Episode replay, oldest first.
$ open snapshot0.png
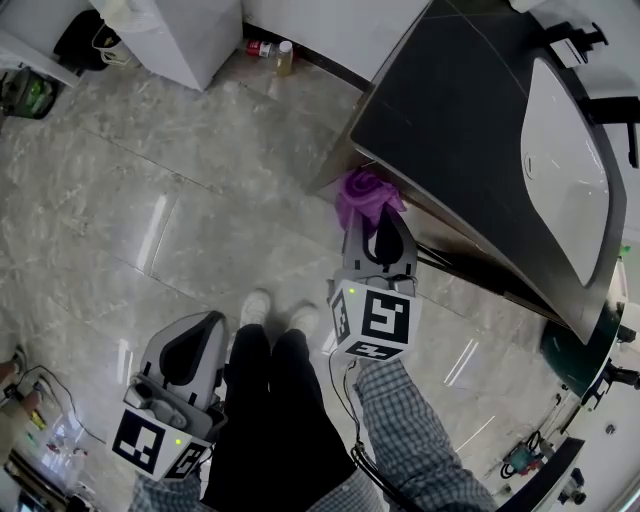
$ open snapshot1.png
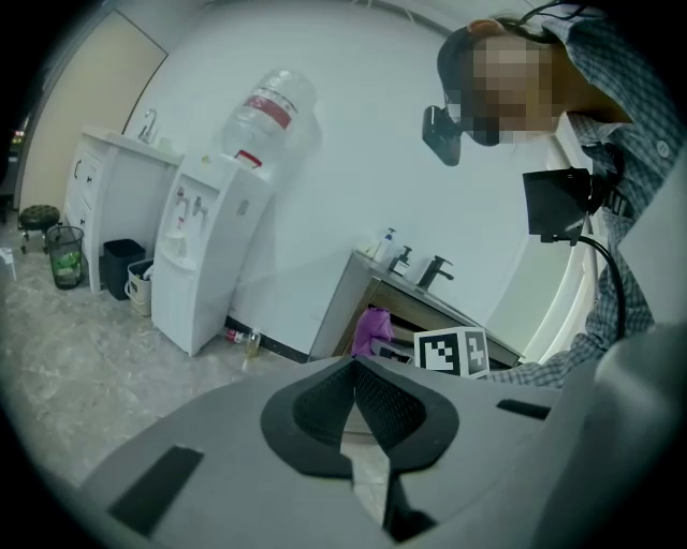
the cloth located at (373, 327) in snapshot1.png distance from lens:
30.9 cm
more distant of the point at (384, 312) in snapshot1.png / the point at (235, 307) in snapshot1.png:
The point at (235, 307) in snapshot1.png
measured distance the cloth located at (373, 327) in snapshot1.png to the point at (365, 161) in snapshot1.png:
74.7 cm
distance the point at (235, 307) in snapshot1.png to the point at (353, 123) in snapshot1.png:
115.5 cm
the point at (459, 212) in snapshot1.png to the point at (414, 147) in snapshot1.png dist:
42.1 cm
